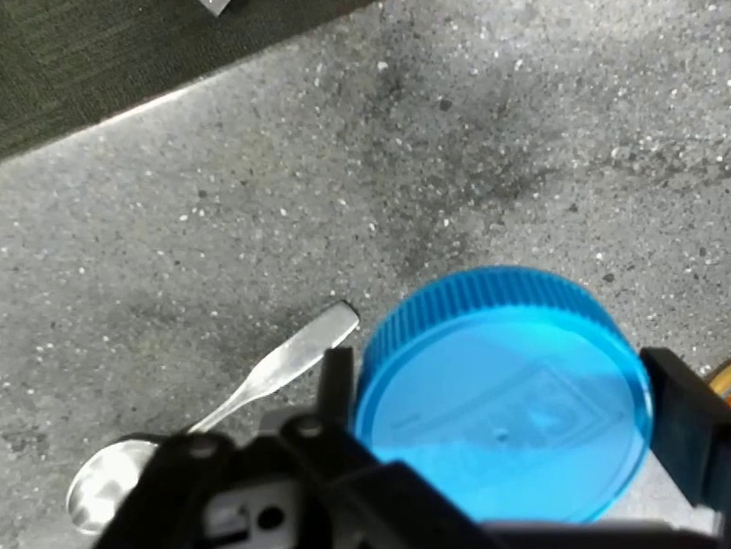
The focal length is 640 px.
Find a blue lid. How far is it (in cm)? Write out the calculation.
Location: (503, 388)
Edge pixels: (390, 314), (634, 472)
Span in pixels = √((634 - 390)² + (472 - 314)²) = 291 px
True span ≈ 6.9 cm
Distance = focal length · true span / span in pixels = 640 · 6.9 / 291 = 15.2 cm
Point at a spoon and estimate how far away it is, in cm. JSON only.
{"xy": [106, 478], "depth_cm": 29.7}
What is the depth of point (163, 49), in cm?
114.4
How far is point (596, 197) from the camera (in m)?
0.246
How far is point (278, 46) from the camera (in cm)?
22.7
